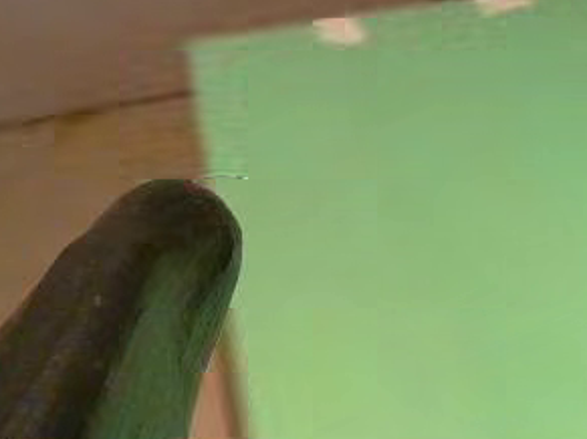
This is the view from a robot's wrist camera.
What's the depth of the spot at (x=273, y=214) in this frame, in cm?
46.0 centimetres

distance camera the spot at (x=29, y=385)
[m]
0.065 metres

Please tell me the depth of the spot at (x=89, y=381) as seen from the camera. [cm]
6.6 centimetres

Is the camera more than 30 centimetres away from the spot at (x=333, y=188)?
yes

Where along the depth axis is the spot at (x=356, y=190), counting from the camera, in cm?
46.7 centimetres

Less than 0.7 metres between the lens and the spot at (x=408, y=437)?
yes

